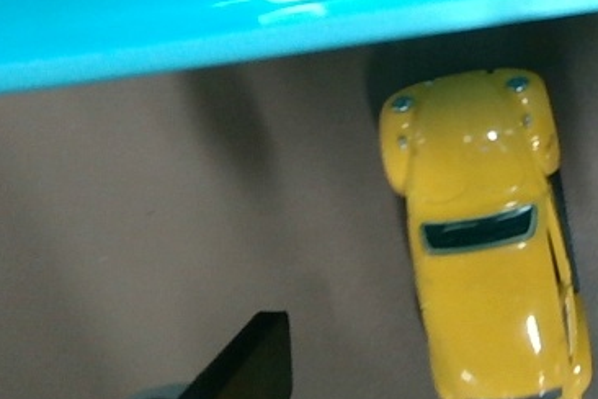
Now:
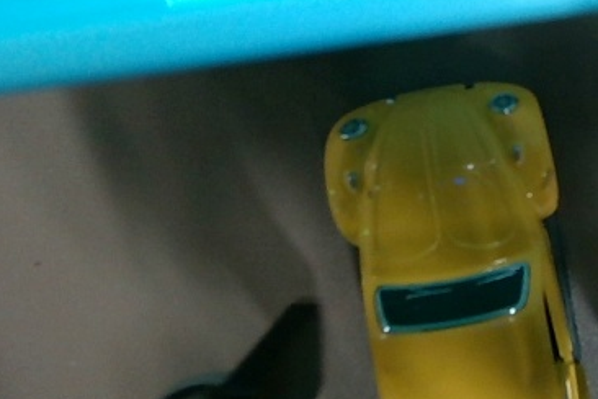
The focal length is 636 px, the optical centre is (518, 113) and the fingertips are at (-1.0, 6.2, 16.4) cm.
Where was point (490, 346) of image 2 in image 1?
[505, 266]
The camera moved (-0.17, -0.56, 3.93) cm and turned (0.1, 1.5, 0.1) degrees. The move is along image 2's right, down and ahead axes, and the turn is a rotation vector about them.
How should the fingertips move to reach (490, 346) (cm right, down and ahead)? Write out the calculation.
Same point in image 1: (505, 266)
Lens distortion: small
Corrected for the turn = (505, 266) rotated by (-0.1, -1.5, -0.1) degrees = (489, 267)
Parallax in y = 267 - 346 = -79 px
Pixels from centre = 267 - 113 = 154 px
Depth = (focal length × move down - pixels from centre × move ahead) / parallax = (636 × (-0.56) - 154 × 3.93) / (-79) = (-356.16 - 605.22) / (-79) = -961.38 / (-79) = 12.2 cm
Right of the camera = (x - centre x) × depth / focal length = (490 - 518) × 12.2 / 636 = -0.5 cm
Down from the camera = (y - centre y) × depth / focal length = (346 - 113) × 12.2 / 636 = 4.5 cm
Offset = (right, down, depth) - fingertips = (-0.5, 4.5, 12.2) - (-1.0, 6.2, 16.4) = (0.5, -1.7, -4.2) cm
If I closed now, would that point be between the fingertips? no
